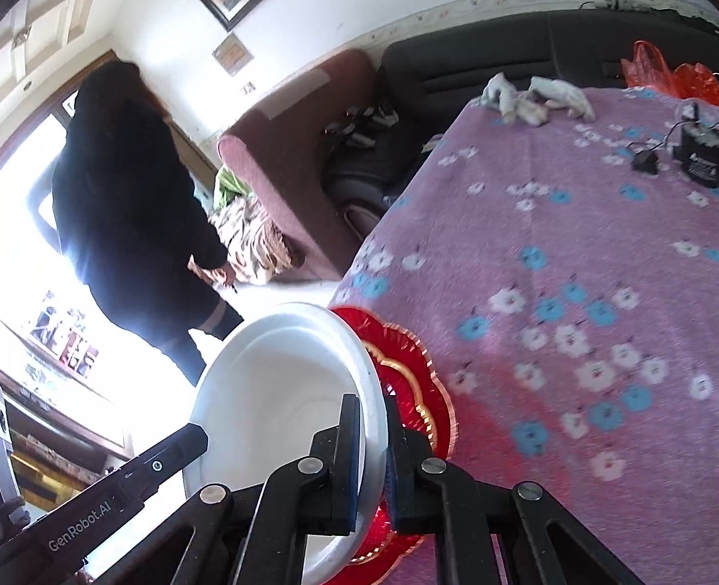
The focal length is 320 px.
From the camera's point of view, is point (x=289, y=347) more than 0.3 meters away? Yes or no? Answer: no
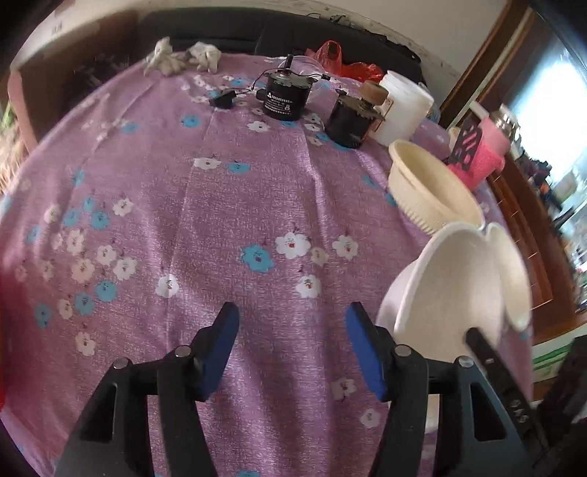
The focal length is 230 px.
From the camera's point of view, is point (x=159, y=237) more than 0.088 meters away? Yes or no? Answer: yes
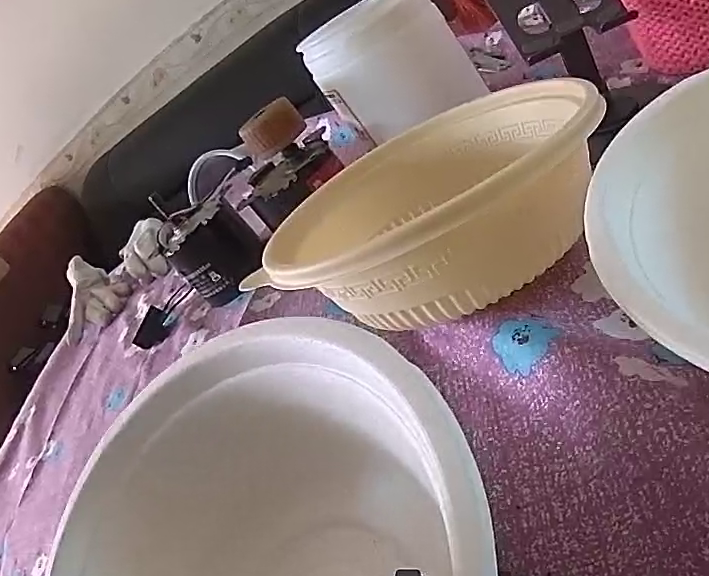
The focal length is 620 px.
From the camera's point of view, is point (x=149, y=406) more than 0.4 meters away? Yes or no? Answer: no
